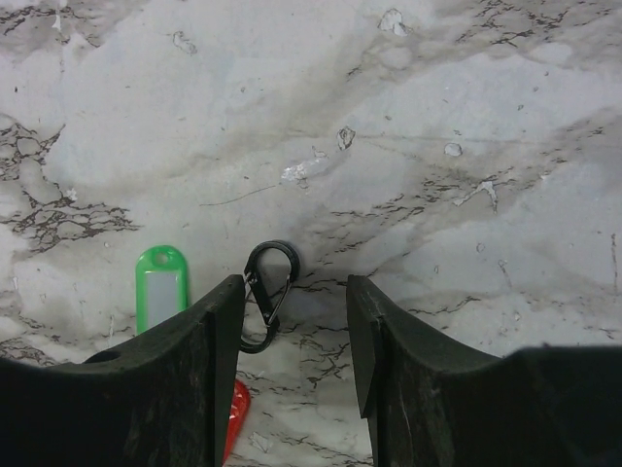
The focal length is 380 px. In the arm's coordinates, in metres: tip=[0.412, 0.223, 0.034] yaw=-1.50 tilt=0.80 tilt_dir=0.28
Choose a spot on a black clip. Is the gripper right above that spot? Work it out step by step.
Black clip: pixel (267, 297)
Spot straight below the gripper: (303, 274)
Error right in the image: about -0.015 m
Error up in the image: about -0.010 m
Image right, in the arm's axes = (cos(yaw), sin(yaw)) = (cos(-1.50), sin(-1.50)) = (0.071, -0.997)
Image up, in the arm's axes = (-sin(yaw), cos(yaw)) = (0.997, 0.071)
Move = error right * image right + error up * image up = -0.015 * (0.071, -0.997) + (-0.010) * (0.997, 0.071) = (-0.011, 0.014) m
Target = tip + move = (0.412, 0.223) + (-0.011, 0.014) = (0.401, 0.237) m
Distance to move = sqrt((-0.011)^2 + 0.014^2) = 0.018 m
Lined up (within 0.02 m)? 0.018 < 0.02, so yes
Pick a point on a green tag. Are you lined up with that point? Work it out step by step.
Green tag: pixel (160, 286)
Spot straight below the gripper: (303, 274)
Error right in the image: about -0.065 m
Error up in the image: about -0.006 m
Image right, in the arm's axes = (cos(yaw), sin(yaw)) = (cos(-1.50), sin(-1.50)) = (0.071, -0.997)
Image up, in the arm's axes = (-sin(yaw), cos(yaw)) = (0.997, 0.071)
Move = error right * image right + error up * image up = -0.065 * (0.071, -0.997) + (-0.006) * (0.997, 0.071) = (-0.011, 0.064) m
Target = tip + move = (0.412, 0.223) + (-0.011, 0.064) = (0.401, 0.287) m
Distance to move = sqrt((-0.011)^2 + 0.064^2) = 0.065 m
Lined up (within 0.02 m)? 0.065 >= 0.02, so no
